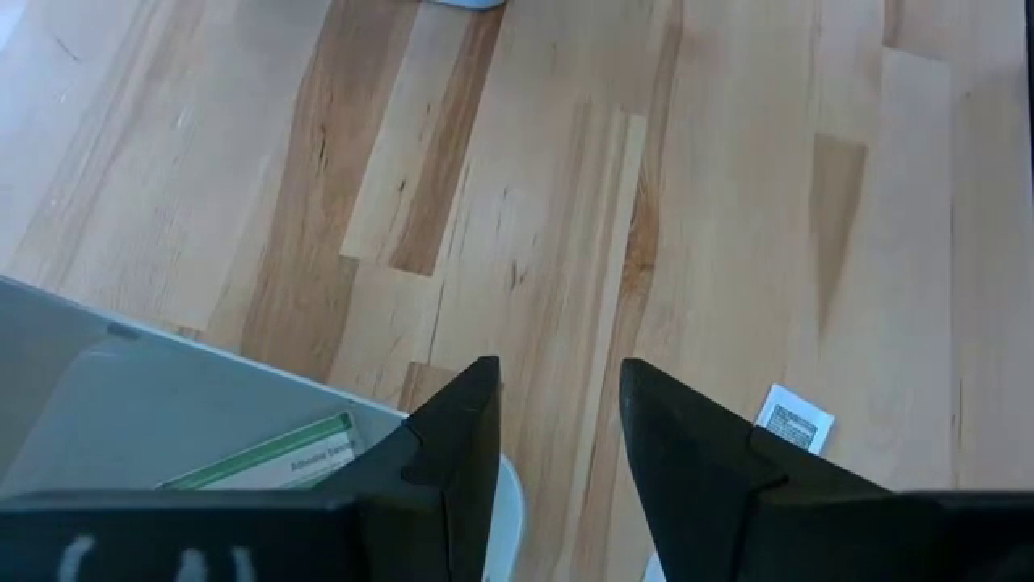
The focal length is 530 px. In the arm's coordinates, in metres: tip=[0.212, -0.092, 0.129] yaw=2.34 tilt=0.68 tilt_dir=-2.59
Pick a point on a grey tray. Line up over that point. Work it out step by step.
Grey tray: pixel (97, 403)
Going straight down, the gripper lands at: (495, 427)
Error right in the picture ≈ -0.163 m
Error up in the picture ≈ 0.009 m
Picture right, in the arm's axes = (cos(yaw), sin(yaw)) = (cos(2.34), sin(2.34)) = (-0.696, 0.718)
Picture up, in the arm's axes = (-sin(yaw), cos(yaw)) = (-0.718, -0.696)
Move = error right × picture right + error up × picture up = -0.163 × (-0.696, 0.718) + 0.009 × (-0.718, -0.696) = (0.107, -0.123) m
Target = tip + move = (0.212, -0.092) + (0.107, -0.123) = (0.319, -0.215) m
Length of the move = √(0.107² + (-0.123)²) = 0.163 m
Already lined up (within 0.02 m)? 0.163 ≥ 0.02, so no
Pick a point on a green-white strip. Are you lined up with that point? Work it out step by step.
Green-white strip: pixel (265, 461)
Going straight down, the gripper lands at: (495, 427)
Error right in the picture ≈ -0.093 m
Error up in the picture ≈ -0.014 m
Picture right, in the arm's axes = (cos(yaw), sin(yaw)) = (cos(2.34), sin(2.34)) = (-0.696, 0.718)
Picture up, in the arm's axes = (-sin(yaw), cos(yaw)) = (-0.718, -0.696)
Move = error right × picture right + error up × picture up = -0.093 × (-0.696, 0.718) + (-0.014) × (-0.718, -0.696) = (0.075, -0.057) m
Target = tip + move = (0.212, -0.092) + (0.075, -0.057) = (0.287, -0.149) m
Length of the move = √(0.075² + (-0.057)²) = 0.094 m
Lined up (within 0.02 m)? 0.094 ≥ 0.02, so no
